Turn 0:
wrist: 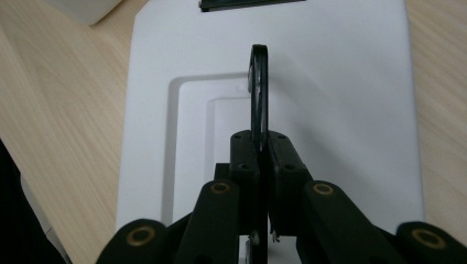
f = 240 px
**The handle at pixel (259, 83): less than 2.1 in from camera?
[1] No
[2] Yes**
[1] No

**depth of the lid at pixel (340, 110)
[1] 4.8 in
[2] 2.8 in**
[1] 4.8 in

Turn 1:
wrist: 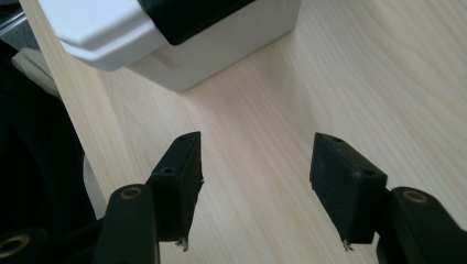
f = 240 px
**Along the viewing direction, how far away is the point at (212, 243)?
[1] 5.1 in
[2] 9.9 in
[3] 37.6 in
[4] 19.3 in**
[2] 9.9 in

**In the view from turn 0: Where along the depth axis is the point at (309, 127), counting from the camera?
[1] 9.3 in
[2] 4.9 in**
[2] 4.9 in

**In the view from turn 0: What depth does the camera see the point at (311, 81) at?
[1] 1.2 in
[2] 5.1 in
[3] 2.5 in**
[2] 5.1 in

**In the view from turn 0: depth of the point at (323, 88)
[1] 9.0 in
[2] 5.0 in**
[2] 5.0 in

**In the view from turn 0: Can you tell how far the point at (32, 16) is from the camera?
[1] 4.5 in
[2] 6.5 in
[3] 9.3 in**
[3] 9.3 in

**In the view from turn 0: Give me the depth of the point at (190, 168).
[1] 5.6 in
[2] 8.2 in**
[1] 5.6 in

